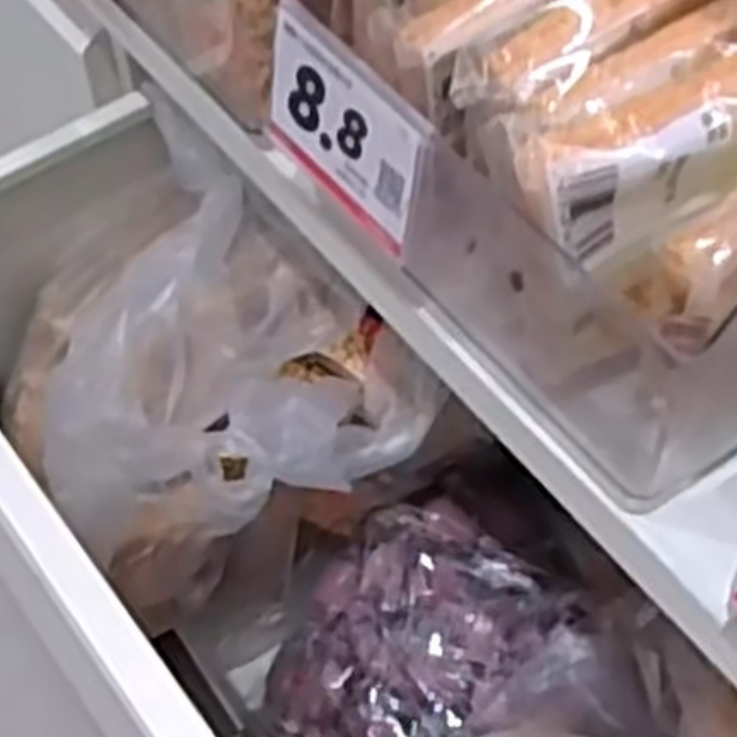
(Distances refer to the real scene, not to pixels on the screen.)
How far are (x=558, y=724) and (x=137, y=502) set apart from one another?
0.860 feet

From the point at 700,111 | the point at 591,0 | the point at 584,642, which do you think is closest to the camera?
the point at 700,111

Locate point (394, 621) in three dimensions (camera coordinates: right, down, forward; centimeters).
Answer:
(1.6, 15.5, 74.6)

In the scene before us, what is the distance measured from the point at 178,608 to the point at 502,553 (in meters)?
0.204

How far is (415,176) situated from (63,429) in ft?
0.741

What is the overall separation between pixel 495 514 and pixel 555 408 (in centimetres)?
29.9

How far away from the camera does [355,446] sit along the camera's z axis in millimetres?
679

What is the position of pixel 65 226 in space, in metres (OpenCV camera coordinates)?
(-0.193, -0.090, 0.786)

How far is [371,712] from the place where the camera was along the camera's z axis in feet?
2.362

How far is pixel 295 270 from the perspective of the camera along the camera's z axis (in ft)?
2.380

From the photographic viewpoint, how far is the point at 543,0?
0.481m

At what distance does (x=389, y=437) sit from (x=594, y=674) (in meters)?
0.178

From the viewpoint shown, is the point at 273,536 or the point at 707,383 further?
the point at 273,536

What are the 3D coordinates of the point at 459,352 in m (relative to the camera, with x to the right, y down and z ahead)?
(0.039, -0.006, 0.535)

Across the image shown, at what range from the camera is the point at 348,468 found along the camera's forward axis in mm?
673

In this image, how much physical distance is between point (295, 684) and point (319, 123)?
1.270 feet

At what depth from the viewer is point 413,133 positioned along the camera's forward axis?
0.464 metres

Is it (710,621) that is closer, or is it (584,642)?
(710,621)

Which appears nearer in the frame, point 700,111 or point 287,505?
point 700,111

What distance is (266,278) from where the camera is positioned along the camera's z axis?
0.728m

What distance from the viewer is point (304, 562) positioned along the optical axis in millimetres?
804

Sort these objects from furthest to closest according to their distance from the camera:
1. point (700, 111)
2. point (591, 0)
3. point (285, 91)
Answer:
point (285, 91)
point (591, 0)
point (700, 111)

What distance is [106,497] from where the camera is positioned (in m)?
0.634
